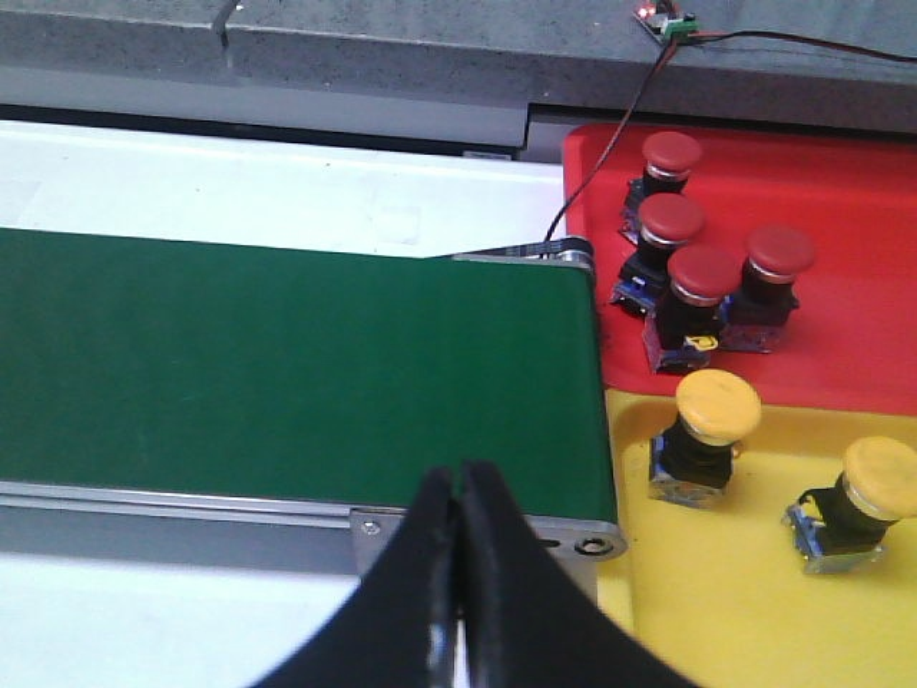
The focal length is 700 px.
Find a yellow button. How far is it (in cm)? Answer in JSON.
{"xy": [718, 404], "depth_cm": 32.1}
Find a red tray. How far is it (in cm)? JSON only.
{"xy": [846, 357], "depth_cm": 44.5}
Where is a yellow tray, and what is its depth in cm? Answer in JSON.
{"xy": [711, 588], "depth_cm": 34.4}
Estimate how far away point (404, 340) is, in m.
0.349
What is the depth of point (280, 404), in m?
0.320
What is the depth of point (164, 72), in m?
0.525
